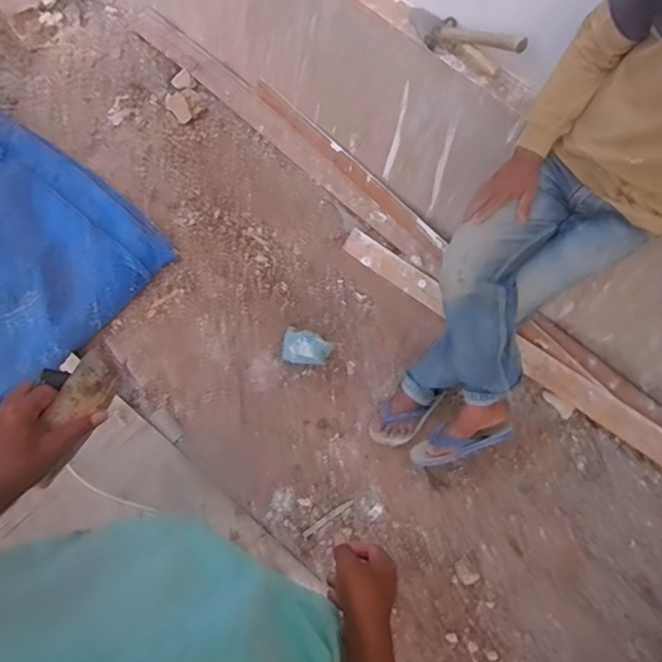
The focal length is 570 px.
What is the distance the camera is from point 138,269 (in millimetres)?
1824

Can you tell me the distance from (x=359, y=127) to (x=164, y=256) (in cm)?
79.7

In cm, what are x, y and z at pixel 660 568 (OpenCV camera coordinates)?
(86.8, 62.4, 150.3)

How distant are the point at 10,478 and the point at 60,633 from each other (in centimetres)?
32.5

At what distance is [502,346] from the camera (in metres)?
1.311

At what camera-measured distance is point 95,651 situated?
279 millimetres

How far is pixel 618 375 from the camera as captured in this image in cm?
168.8

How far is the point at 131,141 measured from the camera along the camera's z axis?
228.7 cm

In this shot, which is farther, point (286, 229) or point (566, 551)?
point (286, 229)

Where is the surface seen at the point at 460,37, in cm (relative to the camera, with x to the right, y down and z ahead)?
(33.4, -75.7, 147.2)

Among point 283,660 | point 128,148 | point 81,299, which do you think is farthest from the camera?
point 128,148

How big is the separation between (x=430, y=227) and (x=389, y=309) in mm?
327

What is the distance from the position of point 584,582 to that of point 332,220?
1355mm

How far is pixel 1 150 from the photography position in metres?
2.061

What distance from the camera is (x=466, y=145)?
163.7 centimetres

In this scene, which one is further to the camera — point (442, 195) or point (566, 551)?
point (442, 195)

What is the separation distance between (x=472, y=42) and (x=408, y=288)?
729 mm

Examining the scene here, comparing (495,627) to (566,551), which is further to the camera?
(566,551)

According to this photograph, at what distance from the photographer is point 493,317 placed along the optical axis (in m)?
1.246

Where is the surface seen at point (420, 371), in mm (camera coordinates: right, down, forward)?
(261, 117, 1658)

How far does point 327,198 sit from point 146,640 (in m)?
1.897

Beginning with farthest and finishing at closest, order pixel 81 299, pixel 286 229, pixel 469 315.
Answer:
pixel 286 229 → pixel 81 299 → pixel 469 315

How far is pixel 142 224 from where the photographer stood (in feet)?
6.506
